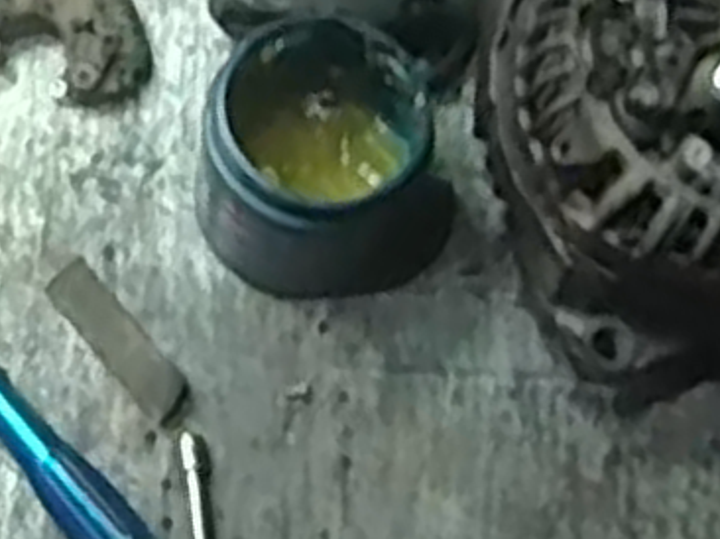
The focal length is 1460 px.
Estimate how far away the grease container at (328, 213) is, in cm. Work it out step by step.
Endpoints: (324, 15), (324, 299)
True span ≈ 12.2 cm
Span in the image = 299 − 15 = 284 px
Distance from the camera = focal length × true span / span in the image = 1460 × 12.2 / 284 = 62.7 cm
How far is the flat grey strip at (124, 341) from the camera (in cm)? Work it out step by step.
Endpoints: (58, 270), (178, 411)
True span ≈ 8.1 cm
Span in the image = √((178 − 58)² + (411 − 270)²) = 185 px
Distance from the camera = focal length × true span / span in the image = 1460 × 8.1 / 185 = 63.9 cm
